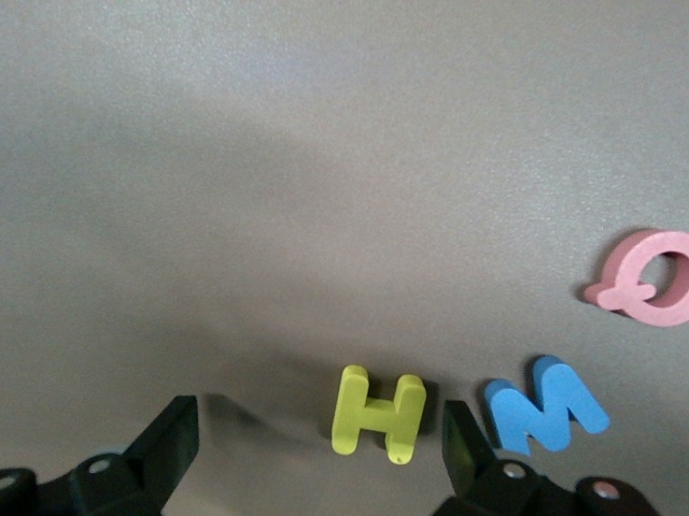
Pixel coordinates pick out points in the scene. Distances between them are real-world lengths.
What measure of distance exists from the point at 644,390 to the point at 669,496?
0.045 meters

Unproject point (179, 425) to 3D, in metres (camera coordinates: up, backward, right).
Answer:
(-0.052, -0.134, -0.054)

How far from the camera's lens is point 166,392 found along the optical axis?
15.4cm

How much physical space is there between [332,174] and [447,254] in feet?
0.155

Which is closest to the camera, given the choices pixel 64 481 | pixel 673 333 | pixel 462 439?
pixel 64 481

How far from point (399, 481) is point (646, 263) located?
0.119 metres

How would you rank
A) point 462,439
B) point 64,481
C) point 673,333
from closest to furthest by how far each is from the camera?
1. point 64,481
2. point 462,439
3. point 673,333

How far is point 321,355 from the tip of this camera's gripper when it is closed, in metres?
0.032

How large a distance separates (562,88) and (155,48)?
12.9 cm

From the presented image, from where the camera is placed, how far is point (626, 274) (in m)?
0.136

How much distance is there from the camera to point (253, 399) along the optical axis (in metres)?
0.154

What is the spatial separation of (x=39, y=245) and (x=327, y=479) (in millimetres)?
135

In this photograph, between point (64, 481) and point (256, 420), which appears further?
point (256, 420)

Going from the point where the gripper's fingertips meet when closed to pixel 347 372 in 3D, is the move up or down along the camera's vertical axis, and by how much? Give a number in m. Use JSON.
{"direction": "up", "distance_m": 0.023}

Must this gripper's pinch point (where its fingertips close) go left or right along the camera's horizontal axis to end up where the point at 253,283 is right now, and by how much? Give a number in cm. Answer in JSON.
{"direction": "left", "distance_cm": 2.2}

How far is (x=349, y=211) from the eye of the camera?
140 mm

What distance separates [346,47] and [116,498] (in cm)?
13.4

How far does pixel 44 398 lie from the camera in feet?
0.508

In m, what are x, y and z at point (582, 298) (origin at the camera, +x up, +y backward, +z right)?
(-0.012, -0.145, 0.082)

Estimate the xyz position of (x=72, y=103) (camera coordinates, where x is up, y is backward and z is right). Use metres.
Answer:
(0.052, -0.134, -0.089)

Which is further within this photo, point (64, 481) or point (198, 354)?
point (198, 354)

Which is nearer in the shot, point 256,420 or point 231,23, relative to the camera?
point 231,23

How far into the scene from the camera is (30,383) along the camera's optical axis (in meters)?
0.154

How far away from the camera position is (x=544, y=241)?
0.141 metres

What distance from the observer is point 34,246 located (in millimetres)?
143

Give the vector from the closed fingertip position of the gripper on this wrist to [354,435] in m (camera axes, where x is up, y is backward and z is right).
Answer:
(0.001, 0.017, 0.013)

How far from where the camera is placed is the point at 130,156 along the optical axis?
0.449 feet
